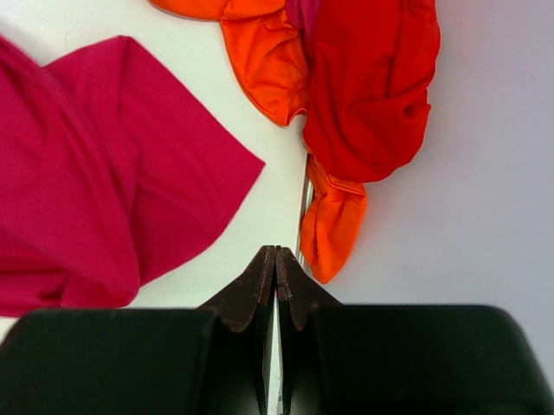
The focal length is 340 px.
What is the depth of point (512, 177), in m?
0.32
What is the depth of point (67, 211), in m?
0.30
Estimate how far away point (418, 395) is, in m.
0.03
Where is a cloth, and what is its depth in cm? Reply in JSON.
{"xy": [124, 179], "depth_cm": 32.8}
